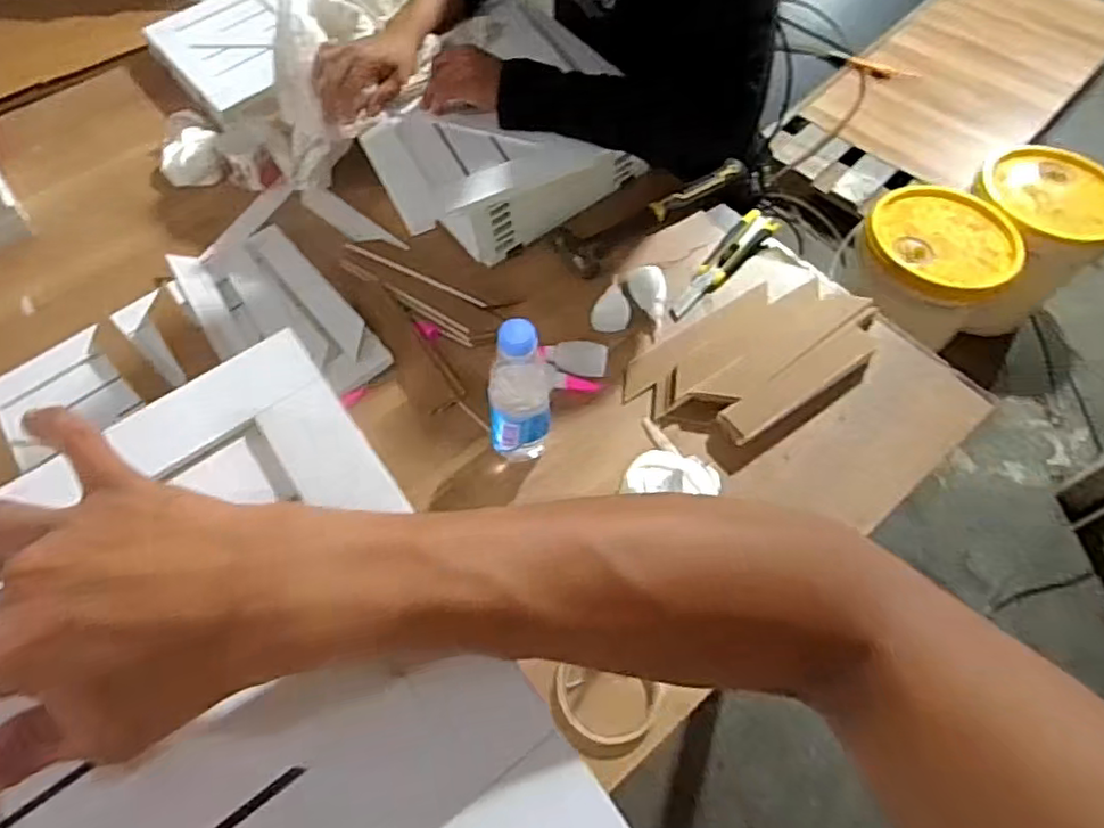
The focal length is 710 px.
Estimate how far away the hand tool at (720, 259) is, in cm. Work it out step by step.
Opposite edges: (772, 213), (669, 317)
Physical size across the line of sight ~ 17.8 cm
Apparent size = sqrt((772 - 669)**2 + (317 - 213)**2) = 146 px
Depth = focal length * physical size / apparent size = 710 * 17.8 / 146 = 86.6 cm
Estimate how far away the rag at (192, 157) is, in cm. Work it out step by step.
Opposite edges: (159, 161), (226, 161)
Physical size across the line of sight ~ 9.7 cm
Apparent size = 226 - 159 = 67 px
Depth = focal length * physical size / apparent size = 710 * 9.7 / 67 = 102.8 cm
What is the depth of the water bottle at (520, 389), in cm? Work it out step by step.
Opposite edges: (519, 317), (519, 461)
Physical size across the line of sight ~ 13.7 cm
Apparent size = 461 - 317 = 144 px
Depth = focal length * physical size / apparent size = 710 * 13.7 / 144 = 67.5 cm
